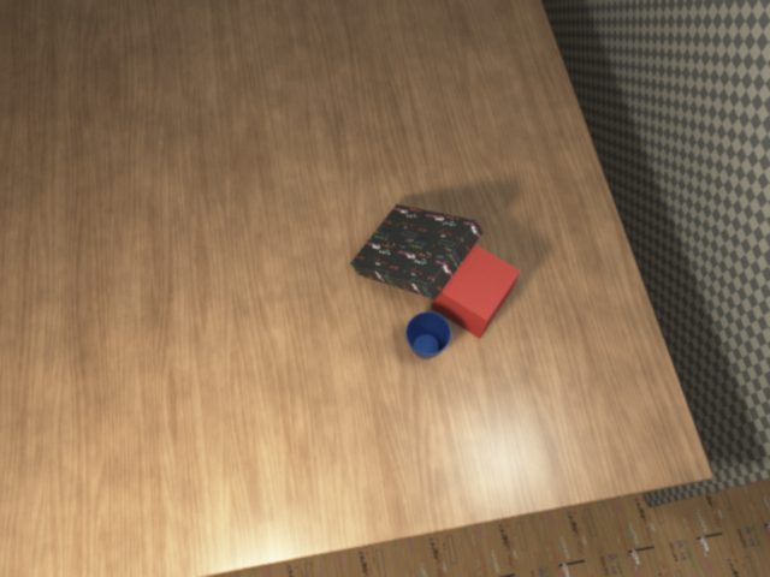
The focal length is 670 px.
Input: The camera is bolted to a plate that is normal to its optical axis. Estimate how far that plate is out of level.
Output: around 23 degrees
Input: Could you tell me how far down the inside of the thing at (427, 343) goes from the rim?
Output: around 6.3 centimeters
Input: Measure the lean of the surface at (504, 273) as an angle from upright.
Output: around 90 degrees
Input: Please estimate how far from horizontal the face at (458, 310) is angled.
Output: around 89 degrees
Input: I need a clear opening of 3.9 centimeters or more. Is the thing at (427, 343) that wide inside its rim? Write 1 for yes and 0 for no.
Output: 1
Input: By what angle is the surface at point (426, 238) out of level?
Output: around 33 degrees
